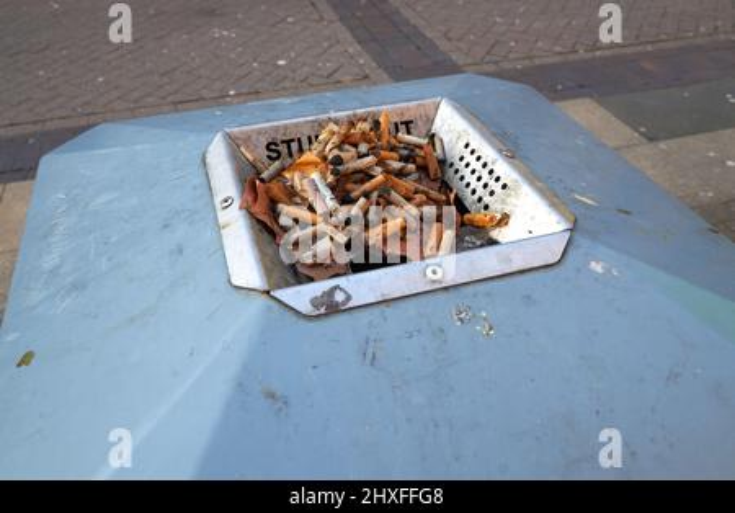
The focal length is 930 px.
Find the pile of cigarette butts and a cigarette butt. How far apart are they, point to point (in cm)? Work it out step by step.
Pile of cigarette butts: at (361, 200), depth ≈ 60.4 cm
Cigarette butt: at (485, 219), depth ≈ 61.3 cm
Offset in the image plane ≈ 8.3 cm
Depth offset = 61.3 − 60.4 = 0.9 cm
Distance = √(offset in the image plane² + depth offset²) = √(8.3² + 0.9²) = 8.3 cm
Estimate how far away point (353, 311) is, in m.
0.53
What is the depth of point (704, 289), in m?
0.56
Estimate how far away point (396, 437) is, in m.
0.49
